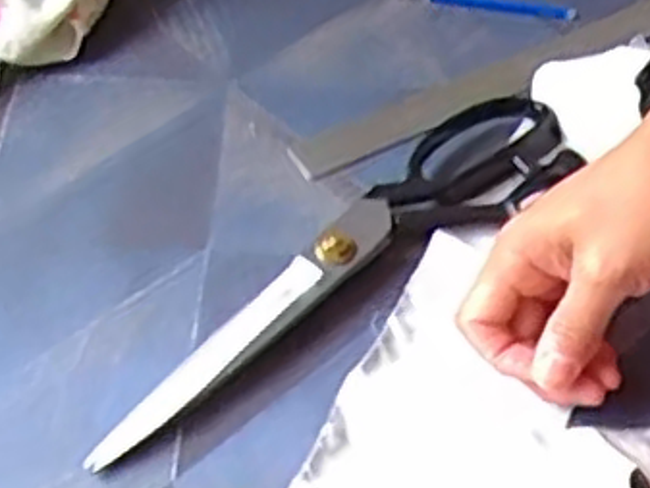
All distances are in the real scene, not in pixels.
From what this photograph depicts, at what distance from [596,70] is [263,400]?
0.914 feet

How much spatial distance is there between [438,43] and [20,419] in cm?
33.1

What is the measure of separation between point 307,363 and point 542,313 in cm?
10.7

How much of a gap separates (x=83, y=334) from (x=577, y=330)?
0.223 metres

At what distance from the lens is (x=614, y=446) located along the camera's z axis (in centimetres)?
46.0

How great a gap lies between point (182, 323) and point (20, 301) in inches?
3.15

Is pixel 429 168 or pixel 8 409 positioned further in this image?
pixel 429 168

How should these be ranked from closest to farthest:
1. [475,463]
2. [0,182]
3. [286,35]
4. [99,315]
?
[475,463], [99,315], [0,182], [286,35]

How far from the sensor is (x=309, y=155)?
1.894 feet

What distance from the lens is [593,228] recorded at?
43.3cm

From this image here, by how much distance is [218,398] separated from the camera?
0.474 m

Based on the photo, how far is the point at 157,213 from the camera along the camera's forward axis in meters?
0.550

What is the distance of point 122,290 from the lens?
1.698ft

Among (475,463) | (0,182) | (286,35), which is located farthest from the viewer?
(286,35)

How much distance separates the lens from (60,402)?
1.559 feet

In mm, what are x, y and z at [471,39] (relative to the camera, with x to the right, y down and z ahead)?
(89, -124, 644)

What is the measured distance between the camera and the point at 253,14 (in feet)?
2.143

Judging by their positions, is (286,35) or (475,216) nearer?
(475,216)

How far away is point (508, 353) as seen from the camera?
460mm

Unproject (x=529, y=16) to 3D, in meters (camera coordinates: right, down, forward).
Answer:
(0.126, -0.140, 0.656)

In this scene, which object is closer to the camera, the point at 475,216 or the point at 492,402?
the point at 492,402

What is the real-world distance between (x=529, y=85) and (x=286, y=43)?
0.475ft

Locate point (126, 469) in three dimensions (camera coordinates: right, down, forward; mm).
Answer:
(-83, 94, 455)
